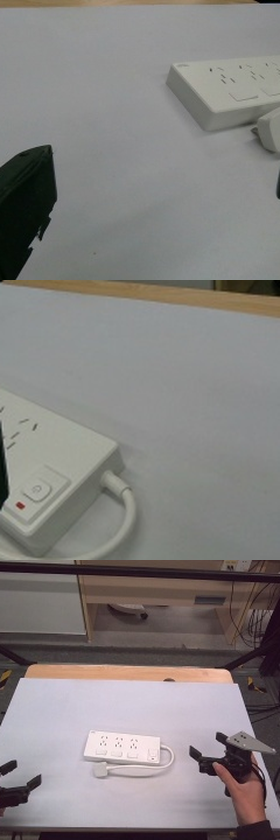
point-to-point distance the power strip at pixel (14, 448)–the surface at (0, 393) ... 7.7 centimetres
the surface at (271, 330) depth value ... 38.2 centimetres
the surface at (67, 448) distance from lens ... 25.5 centimetres
